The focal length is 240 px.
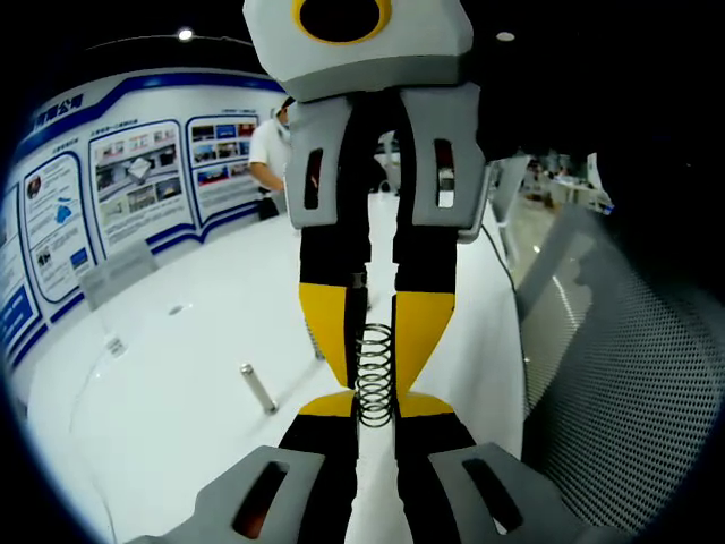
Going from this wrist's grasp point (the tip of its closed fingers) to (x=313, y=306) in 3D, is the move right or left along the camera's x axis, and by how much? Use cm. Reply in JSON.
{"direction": "left", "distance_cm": 2.5}

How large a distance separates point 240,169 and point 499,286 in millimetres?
2686

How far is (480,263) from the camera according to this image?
437 millimetres

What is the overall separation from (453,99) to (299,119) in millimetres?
65

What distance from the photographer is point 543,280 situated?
277 mm

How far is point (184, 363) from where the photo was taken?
250 millimetres

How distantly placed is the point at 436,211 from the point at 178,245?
2400mm

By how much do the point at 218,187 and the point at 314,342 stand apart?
245.9cm

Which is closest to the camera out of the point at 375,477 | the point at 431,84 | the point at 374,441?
the point at 431,84

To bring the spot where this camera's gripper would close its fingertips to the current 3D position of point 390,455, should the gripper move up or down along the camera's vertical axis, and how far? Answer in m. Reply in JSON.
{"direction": "down", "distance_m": 0.078}

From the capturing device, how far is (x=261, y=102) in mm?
2095

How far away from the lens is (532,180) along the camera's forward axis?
378.1cm

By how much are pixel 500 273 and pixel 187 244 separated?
240.2cm

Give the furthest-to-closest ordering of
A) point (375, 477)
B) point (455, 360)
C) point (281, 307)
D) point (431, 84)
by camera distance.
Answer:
point (281, 307), point (455, 360), point (375, 477), point (431, 84)

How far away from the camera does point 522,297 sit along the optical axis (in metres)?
0.31

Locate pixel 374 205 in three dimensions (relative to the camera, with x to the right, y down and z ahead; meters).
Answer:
(0.029, -0.368, 1.178)

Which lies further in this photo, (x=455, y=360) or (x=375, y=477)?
(x=455, y=360)

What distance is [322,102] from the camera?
82 mm

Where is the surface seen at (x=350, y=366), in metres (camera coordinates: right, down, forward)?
(-0.007, 0.036, 0.092)

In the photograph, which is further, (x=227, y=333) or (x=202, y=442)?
(x=227, y=333)

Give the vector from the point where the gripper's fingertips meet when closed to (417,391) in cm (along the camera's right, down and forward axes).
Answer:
(4.2, 4.7, 8.9)

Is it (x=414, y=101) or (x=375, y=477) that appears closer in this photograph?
(x=414, y=101)

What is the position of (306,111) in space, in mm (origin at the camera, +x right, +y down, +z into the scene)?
(-27, -73, 84)

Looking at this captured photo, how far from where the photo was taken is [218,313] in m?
0.37

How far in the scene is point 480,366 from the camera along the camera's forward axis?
0.22 metres

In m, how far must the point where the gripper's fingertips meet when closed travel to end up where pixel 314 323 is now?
0.05

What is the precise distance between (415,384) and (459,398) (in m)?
0.04
